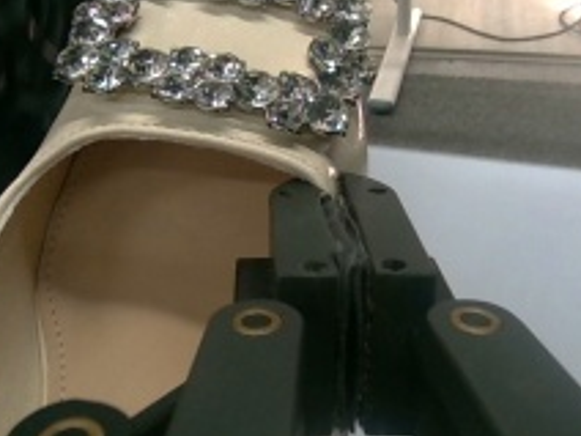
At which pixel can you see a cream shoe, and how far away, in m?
[110, 272], 0.159 m

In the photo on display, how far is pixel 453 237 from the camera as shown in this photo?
369 millimetres

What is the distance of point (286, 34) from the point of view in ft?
0.427

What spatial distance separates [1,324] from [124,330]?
0.141ft

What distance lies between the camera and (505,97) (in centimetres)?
151.2

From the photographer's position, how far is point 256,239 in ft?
0.526

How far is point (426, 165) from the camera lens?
0.414 meters

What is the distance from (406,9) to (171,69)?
5.521 ft

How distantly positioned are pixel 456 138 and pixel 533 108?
228 millimetres

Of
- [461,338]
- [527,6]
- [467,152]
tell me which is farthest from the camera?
[527,6]

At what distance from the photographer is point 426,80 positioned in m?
1.591

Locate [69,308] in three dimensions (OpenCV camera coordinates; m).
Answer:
(-0.058, 0.023, 0.155)

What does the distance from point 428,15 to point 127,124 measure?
6.211 ft

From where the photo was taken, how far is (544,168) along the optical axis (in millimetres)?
404

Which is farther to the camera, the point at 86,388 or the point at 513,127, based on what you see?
the point at 513,127

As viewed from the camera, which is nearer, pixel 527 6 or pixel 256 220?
pixel 256 220

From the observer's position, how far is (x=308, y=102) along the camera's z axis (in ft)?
0.369

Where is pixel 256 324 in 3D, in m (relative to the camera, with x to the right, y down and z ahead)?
(-0.004, 0.013, 0.073)
